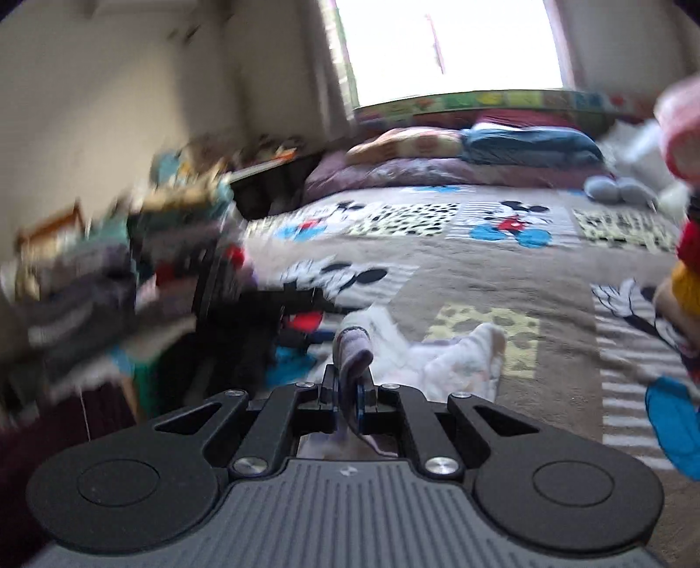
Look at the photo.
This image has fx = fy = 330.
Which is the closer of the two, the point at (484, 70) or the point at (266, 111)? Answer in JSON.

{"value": "point at (484, 70)"}

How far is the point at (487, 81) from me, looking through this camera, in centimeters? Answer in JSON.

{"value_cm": 133}

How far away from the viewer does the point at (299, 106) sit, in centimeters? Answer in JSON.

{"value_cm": 181}

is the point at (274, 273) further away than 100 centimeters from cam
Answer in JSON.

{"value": false}

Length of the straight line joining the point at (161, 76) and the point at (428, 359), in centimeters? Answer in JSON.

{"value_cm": 225}

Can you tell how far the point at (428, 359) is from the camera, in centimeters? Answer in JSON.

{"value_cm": 31}

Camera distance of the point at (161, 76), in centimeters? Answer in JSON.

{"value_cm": 146}

